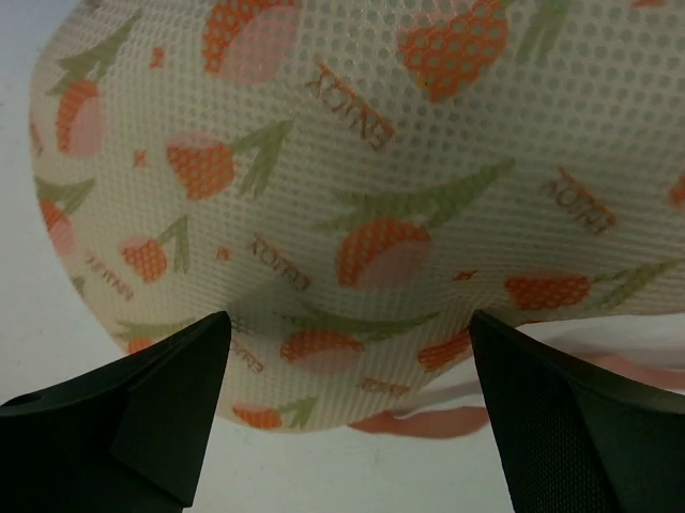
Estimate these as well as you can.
Between point column 346, row 44 and point column 115, row 188, the more distant from the lens is point column 115, row 188.
In this image, the depth of point column 248, row 148 is roughly 4 inches.
Comparing point column 644, row 492 with point column 310, row 95, the nearer to the camera is point column 644, row 492.
When point column 611, row 406 and point column 338, row 341 are compared by camera distance, the farther is point column 338, row 341.
Measured point to point, point column 338, row 341 and point column 611, row 406 are 3 inches apart.
Straight-line distance, point column 248, row 148 to point column 644, row 492: 4 inches.
